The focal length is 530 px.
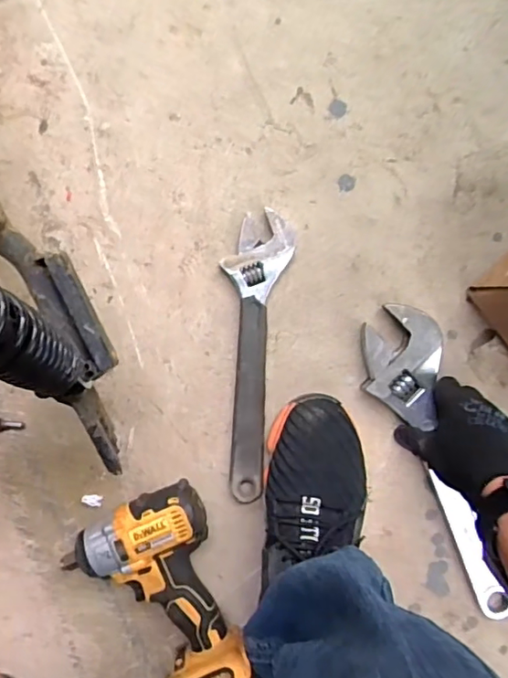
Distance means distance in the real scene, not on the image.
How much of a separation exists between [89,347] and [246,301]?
17.3 centimetres

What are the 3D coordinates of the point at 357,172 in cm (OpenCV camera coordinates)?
(10.7, -17.2, 54.8)

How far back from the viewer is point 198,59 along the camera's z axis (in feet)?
1.745

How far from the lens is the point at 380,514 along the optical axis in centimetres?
58.0

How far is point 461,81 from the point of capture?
552 millimetres

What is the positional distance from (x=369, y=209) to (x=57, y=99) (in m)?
0.333

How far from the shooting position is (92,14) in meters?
0.523

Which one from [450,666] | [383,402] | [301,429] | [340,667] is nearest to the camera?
[450,666]

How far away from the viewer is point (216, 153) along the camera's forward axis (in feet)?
1.775

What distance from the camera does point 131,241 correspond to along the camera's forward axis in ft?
1.774

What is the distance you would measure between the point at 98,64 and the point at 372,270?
0.344 metres

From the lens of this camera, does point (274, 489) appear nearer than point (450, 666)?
No

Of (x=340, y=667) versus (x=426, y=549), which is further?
(x=426, y=549)

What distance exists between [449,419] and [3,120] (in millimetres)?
520

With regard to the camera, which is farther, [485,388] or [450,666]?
[485,388]

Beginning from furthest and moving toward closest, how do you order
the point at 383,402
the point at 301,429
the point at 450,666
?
1. the point at 383,402
2. the point at 301,429
3. the point at 450,666

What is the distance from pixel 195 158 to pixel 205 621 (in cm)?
46.0

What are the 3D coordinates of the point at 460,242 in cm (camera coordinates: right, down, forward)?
(22.0, -10.3, 56.5)

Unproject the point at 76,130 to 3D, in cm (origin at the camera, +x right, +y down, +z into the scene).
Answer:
(-17.7, -20.8, 53.0)

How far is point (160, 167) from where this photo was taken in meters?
0.538

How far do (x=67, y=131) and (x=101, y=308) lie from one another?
179 mm

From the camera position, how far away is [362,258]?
55.1 cm

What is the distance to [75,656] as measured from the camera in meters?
0.562
